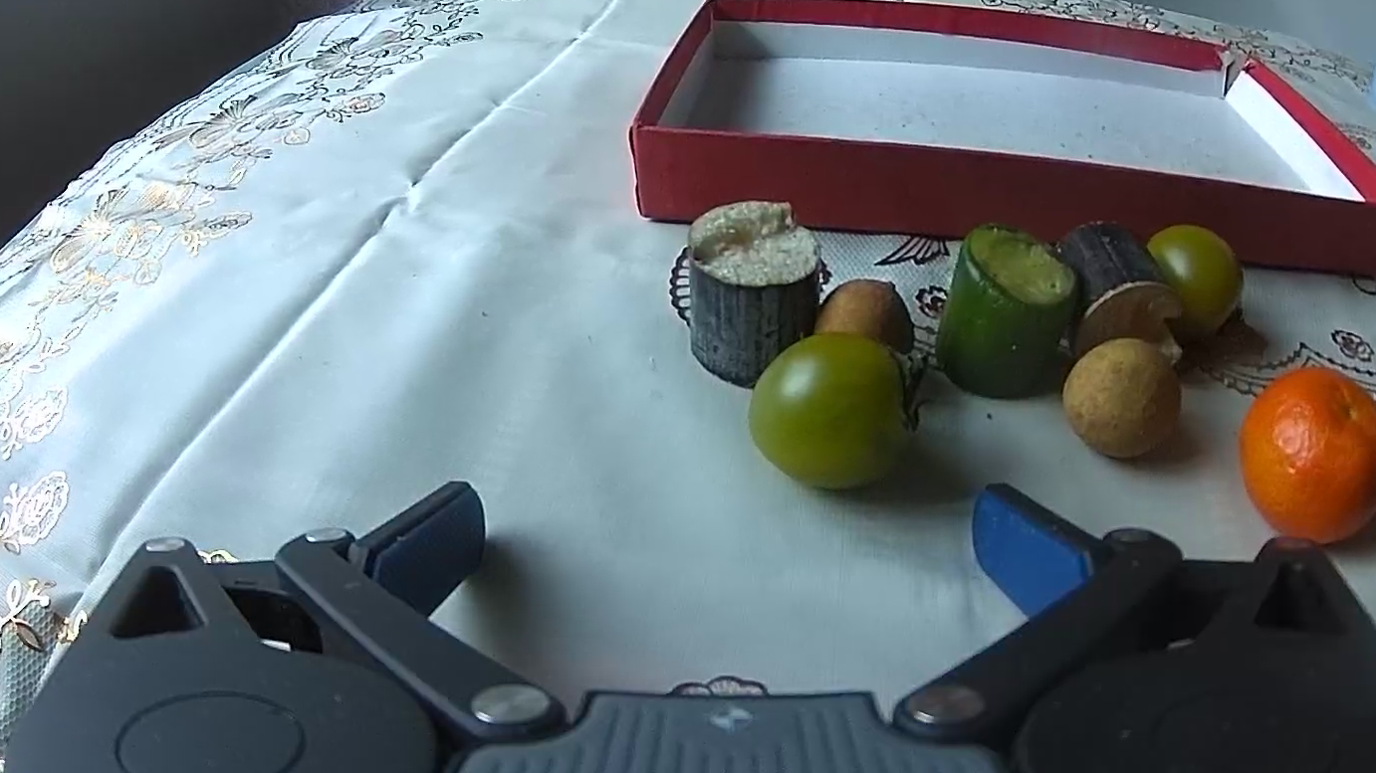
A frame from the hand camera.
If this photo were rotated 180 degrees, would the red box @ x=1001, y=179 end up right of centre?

No

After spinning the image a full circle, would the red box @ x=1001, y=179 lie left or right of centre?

Right

